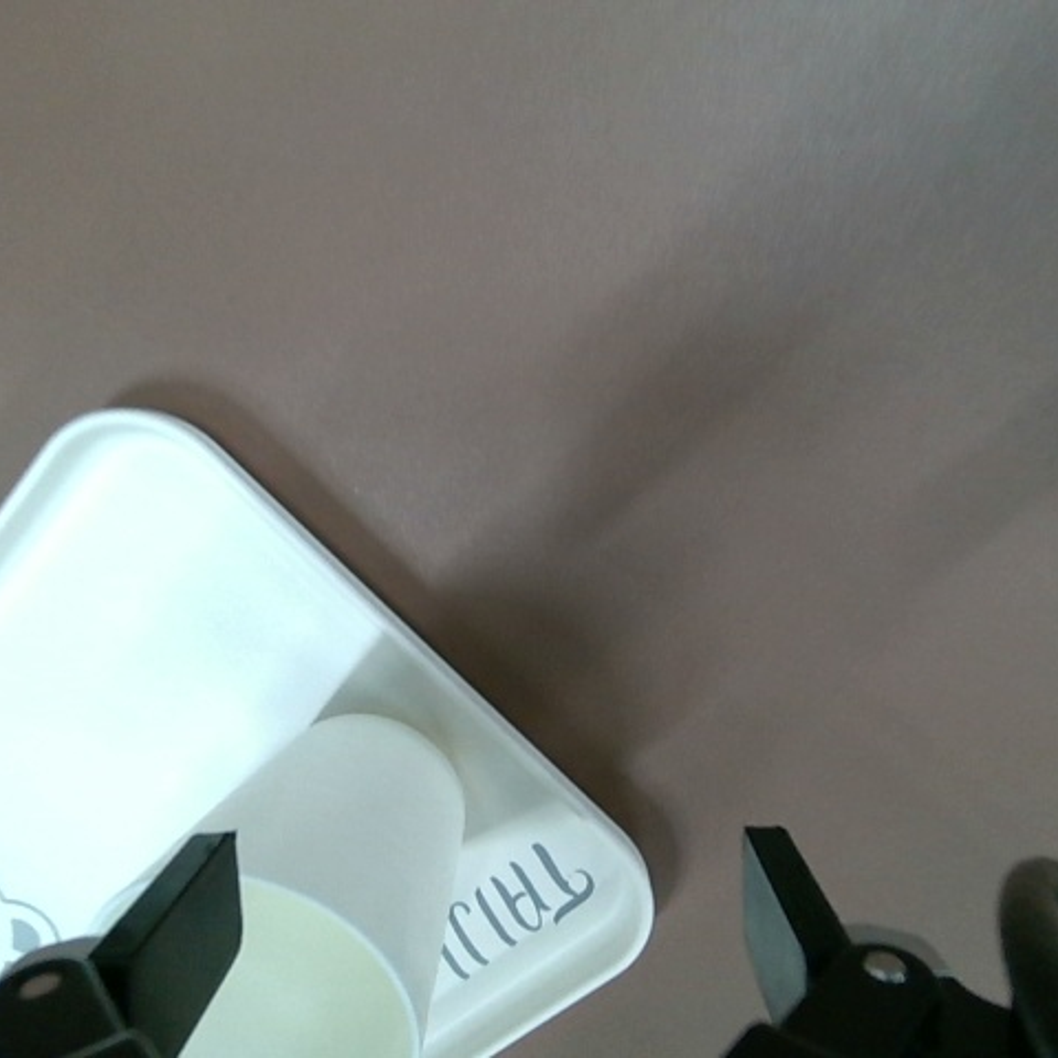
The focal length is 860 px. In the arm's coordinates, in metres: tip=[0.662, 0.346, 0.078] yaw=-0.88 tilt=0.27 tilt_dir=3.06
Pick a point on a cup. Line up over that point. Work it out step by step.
Cup: pixel (342, 882)
Where the gripper would land: (559, 662)
Offset right in the picture ≈ -0.031 m
Offset up in the picture ≈ -0.013 m
Picture right, in the arm's axes = (cos(yaw), sin(yaw)) = (cos(-0.88), sin(-0.88)) = (0.637, -0.771)
Picture up, in the arm's axes = (-sin(yaw), cos(yaw)) = (0.771, 0.637)
Move = offset right × picture right + offset up × picture up = -0.031 × (0.637, -0.771) + (-0.013) × (0.771, 0.637) = (-0.030, 0.016) m
Goal = tip + move = (0.662, 0.346) + (-0.030, 0.016) = (0.632, 0.362) m
Length of the move = √((-0.030)² + 0.016²) = 0.034 m
Lined up before moving (within 0.02 m)? 0.034 ≥ 0.02, so no
